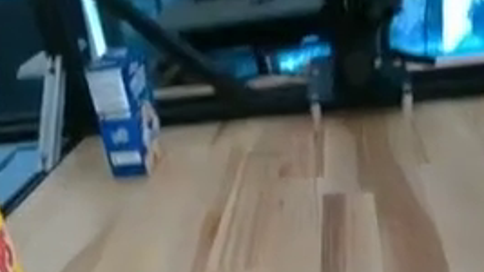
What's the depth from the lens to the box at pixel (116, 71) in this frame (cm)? 58.3 centimetres, roughly.
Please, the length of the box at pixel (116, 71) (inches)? I make the box at pixel (116, 71) about 5.1 inches.
